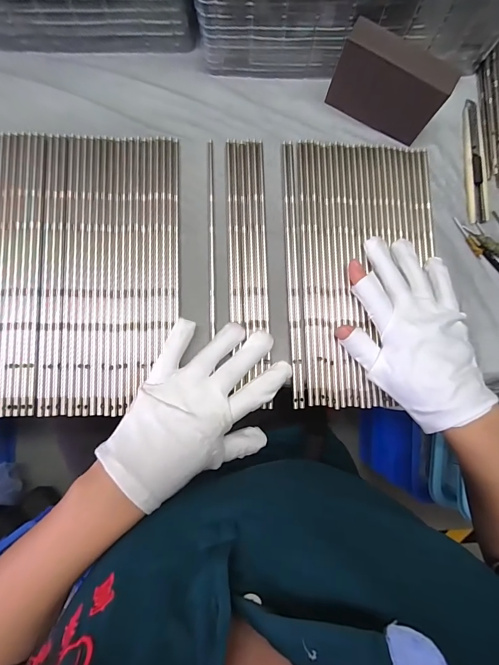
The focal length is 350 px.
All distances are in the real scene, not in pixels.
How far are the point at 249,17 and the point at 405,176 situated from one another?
0.639ft

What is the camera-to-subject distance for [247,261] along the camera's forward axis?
0.33 metres

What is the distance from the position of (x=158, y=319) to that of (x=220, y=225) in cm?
10.6

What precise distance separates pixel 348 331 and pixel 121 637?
25.6cm

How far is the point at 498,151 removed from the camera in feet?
1.13

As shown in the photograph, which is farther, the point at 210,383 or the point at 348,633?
the point at 210,383

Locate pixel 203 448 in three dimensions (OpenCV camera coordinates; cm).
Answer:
(-3.6, 9.0, 27.3)

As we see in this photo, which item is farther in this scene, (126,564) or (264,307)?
(264,307)

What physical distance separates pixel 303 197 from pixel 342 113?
0.10 metres

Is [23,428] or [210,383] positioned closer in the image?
[210,383]

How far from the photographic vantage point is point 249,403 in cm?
29.2

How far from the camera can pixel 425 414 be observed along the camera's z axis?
0.957ft

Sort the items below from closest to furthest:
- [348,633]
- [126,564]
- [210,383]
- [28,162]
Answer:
[348,633] < [126,564] < [210,383] < [28,162]

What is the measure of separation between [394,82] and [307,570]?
37.2cm

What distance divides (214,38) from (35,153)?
0.630ft

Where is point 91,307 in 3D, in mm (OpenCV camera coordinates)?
(-143, -23, 315)

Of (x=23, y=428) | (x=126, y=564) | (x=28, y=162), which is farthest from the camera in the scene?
(x=23, y=428)

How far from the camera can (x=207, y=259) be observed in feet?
1.07

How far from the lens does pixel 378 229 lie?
33.8 centimetres

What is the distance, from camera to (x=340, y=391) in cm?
32.1

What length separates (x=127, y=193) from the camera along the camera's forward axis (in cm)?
32.8

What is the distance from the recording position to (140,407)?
0.27 m

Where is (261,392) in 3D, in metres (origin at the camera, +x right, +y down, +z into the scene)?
(0.010, 0.050, 0.296)
